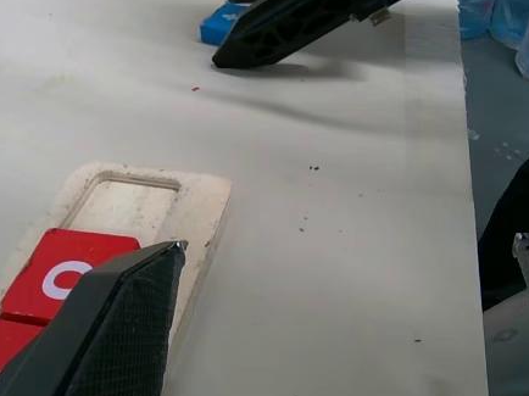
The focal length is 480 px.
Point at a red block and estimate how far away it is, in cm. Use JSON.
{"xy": [66, 252], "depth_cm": 14.4}
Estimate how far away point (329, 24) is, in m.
0.218
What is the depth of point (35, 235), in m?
0.155
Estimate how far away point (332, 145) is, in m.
0.198
